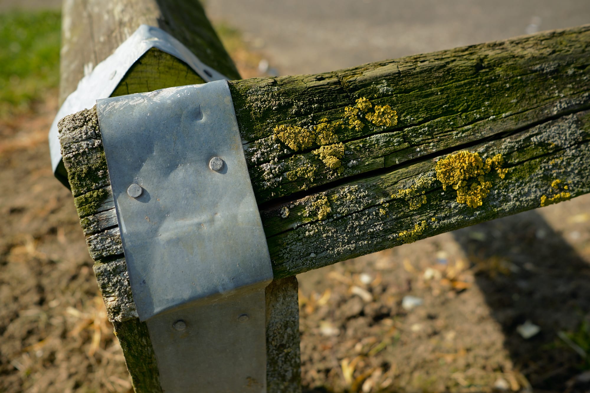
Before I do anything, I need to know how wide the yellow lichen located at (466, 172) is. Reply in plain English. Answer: The breadth of the yellow lichen located at (466, 172) is about 3.0 centimeters.
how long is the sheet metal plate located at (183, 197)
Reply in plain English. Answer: In the real world, the longest dimension of the sheet metal plate located at (183, 197) is about 8.2 centimeters.
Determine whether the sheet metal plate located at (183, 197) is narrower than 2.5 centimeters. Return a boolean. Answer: false
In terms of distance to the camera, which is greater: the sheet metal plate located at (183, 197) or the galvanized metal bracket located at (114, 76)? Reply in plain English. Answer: Given the sheet metal plate located at (183, 197) and the galvanized metal bracket located at (114, 76), the farther one from the lens is the galvanized metal bracket.
